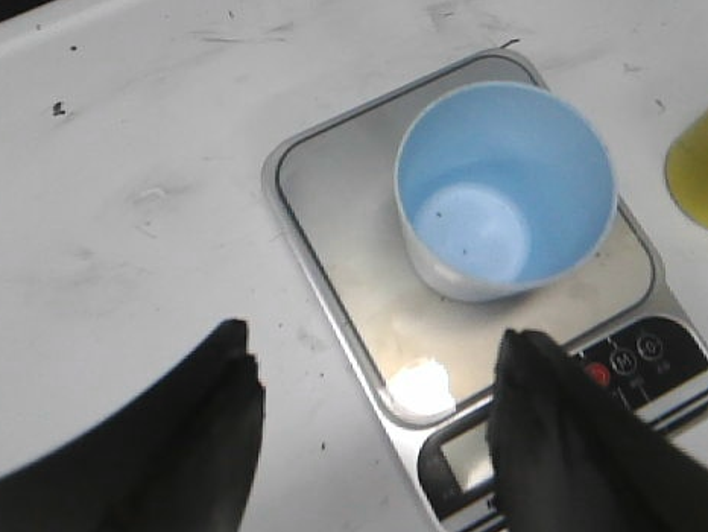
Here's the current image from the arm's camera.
### How far back from the lens is the spot at pixel (67,283)?
a) 36.4 cm
b) 17.1 cm
c) 8.0 cm
d) 77.3 cm
a)

### please estimate depth for the spot at pixel (382,491)
a) 34.0 cm
b) 74.5 cm
a)

### Tell me if the spot at pixel (284,373) is nearer to the camera than 48 cm.
a) No
b) Yes
b)

### Distance of the spot at pixel (221,502) from camera < 4.8 cm?
a) No
b) Yes
a)

### How far apart, point to point, are the spot at pixel (672,456) and the spot at pixel (67,283)?
a) 32.9 cm
b) 81.3 cm
c) 51.8 cm
a)

### The spot at pixel (672,456) — depth?
a) 8.2 cm
b) 4.9 cm
a)

### how much farther is the spot at pixel (524,388) compared to the spot at pixel (701,470)
a) 6.3 cm
b) 3.0 cm
b)

### How far do you reckon the spot at pixel (701,470) is from the spot at pixel (221,502)?
a) 5.9 cm
b) 4.0 cm
a)

